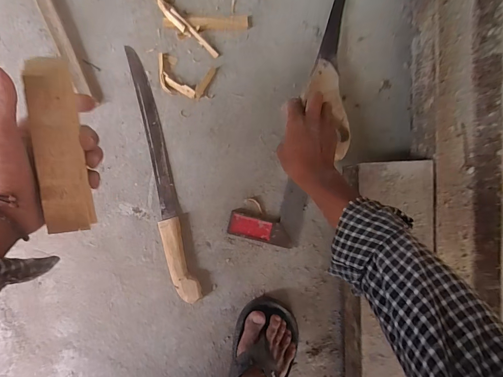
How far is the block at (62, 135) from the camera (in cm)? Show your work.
Edge pixels: (42, 56), (72, 231)
Actual size: about 16.3 cm
Size in pixels = sqrt((72 - 42)^2 + (231 - 56)^2) = 178 px
Focal length: about 300 px
Depth = focal length * actual size / size in pixels = 300 * 16.3 / 178 = 27.5 cm
